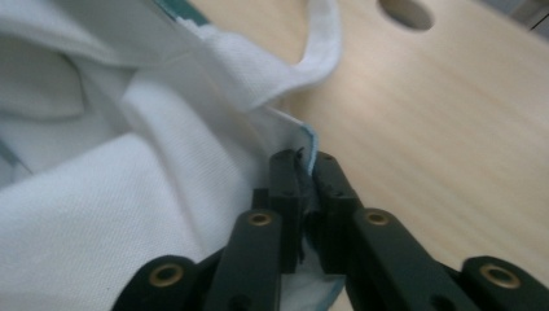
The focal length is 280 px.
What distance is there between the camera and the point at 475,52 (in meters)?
0.214

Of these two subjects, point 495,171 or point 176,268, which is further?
point 495,171

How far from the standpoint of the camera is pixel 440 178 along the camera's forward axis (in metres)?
0.153

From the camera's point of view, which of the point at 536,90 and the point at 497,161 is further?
the point at 536,90

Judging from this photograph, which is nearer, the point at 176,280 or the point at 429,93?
the point at 176,280

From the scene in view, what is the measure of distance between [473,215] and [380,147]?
0.193ft

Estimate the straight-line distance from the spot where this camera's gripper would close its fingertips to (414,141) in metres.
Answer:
0.088

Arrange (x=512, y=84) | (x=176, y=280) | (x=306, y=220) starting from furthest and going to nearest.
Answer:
1. (x=512, y=84)
2. (x=306, y=220)
3. (x=176, y=280)

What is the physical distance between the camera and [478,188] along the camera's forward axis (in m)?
0.155

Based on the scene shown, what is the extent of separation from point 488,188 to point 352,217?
13.1 centimetres

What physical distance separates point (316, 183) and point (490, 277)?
0.151ft

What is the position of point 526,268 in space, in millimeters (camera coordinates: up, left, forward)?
(-56, -124, 137)

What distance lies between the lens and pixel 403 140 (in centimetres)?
16.0

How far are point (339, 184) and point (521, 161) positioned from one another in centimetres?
15.8

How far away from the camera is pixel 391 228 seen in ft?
0.218

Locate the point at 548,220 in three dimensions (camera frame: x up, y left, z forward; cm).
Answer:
(-3.6, -15.1, 15.4)

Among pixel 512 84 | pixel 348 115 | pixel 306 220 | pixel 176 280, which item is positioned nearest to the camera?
pixel 176 280

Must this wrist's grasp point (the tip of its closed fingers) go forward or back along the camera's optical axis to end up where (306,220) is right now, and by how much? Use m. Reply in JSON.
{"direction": "back", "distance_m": 0.031}

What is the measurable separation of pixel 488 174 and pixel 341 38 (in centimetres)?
11.9

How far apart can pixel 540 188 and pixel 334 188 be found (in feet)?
0.531

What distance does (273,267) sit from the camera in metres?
0.054

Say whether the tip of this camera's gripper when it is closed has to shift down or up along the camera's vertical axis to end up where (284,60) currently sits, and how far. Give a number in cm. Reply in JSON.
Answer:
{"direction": "up", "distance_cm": 6.4}

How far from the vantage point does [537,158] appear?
174 millimetres

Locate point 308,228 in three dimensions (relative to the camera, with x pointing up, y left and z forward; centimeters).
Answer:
(-2.1, -1.0, 8.2)

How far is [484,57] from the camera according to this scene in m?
0.213

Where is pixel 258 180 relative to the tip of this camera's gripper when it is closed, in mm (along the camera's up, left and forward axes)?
(-4, 15, 3)

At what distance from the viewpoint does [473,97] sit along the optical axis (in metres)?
0.189
